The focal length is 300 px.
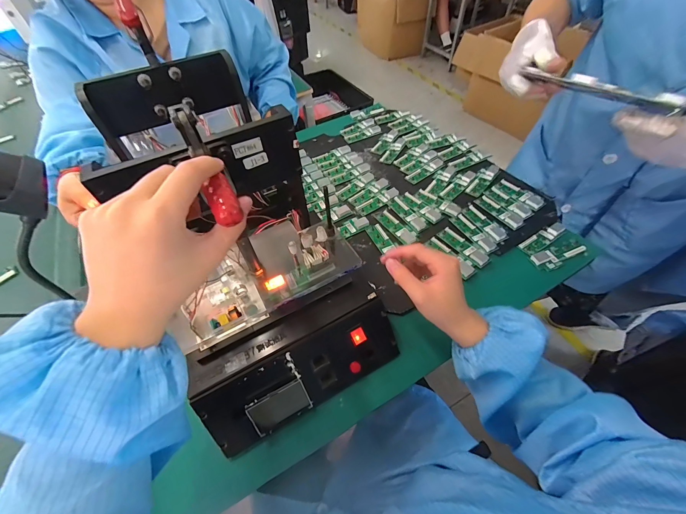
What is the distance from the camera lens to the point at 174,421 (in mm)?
232

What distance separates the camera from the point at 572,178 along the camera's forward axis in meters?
0.632

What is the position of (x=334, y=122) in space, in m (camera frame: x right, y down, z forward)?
(-0.025, -0.386, 0.851)

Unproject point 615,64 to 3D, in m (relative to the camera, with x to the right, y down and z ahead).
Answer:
(0.470, -0.332, 0.514)

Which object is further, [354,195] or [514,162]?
[514,162]

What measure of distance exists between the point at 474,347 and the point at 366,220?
0.320 meters

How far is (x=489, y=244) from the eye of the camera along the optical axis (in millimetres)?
536

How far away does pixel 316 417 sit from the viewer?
40.3 cm

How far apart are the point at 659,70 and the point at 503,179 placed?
10.13 inches

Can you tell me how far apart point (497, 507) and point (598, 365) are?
3.902ft

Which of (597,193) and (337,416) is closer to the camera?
(337,416)

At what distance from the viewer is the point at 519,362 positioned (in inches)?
13.08

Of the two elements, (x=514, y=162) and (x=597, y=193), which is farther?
(x=514, y=162)

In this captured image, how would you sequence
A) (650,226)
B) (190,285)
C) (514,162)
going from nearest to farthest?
(190,285)
(650,226)
(514,162)

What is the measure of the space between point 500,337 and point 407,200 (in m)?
0.355

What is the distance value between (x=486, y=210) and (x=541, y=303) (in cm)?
90.7

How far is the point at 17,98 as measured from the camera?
3.234ft

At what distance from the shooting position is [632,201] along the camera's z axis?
590 mm

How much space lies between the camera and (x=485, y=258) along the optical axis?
1.696 ft

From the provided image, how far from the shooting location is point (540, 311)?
4.167 feet

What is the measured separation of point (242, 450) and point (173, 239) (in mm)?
308

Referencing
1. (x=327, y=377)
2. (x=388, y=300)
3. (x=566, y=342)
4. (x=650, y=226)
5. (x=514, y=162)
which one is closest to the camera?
(x=327, y=377)

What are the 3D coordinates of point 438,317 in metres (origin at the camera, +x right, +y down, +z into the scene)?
(0.111, 0.071, 0.347)
